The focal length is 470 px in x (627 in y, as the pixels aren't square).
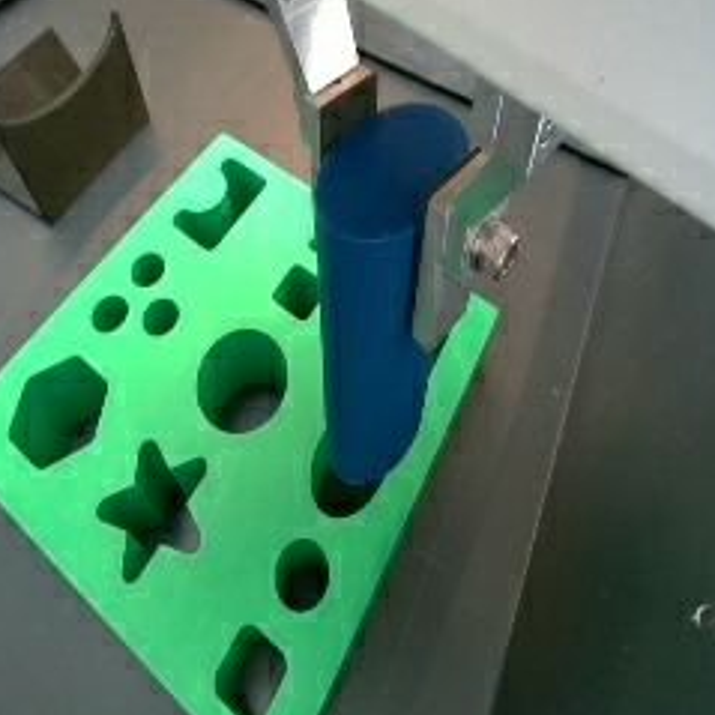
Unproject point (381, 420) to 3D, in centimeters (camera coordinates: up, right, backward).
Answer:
(-1.6, 0.8, -15.8)

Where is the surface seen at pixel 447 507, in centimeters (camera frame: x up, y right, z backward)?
(-7.1, 5.7, -29.5)

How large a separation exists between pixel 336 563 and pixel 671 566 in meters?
0.145

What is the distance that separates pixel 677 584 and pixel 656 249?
19.4 cm

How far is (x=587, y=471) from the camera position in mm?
272

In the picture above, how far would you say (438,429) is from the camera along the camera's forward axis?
0.858 ft

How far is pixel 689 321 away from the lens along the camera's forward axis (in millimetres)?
248

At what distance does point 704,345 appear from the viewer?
0.230 metres

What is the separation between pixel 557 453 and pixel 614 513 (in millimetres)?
76

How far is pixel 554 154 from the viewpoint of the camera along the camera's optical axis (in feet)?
1.414

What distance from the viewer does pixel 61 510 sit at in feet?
0.778

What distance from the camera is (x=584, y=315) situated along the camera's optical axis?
1.176 feet

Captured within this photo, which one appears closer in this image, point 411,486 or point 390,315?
point 390,315

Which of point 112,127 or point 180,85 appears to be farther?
point 180,85

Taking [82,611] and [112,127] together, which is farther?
[112,127]

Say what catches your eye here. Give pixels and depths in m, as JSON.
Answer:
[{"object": "board", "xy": [73, 507], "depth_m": 0.238}]

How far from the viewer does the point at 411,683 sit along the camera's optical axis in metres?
0.254

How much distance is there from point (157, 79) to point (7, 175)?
15.0cm
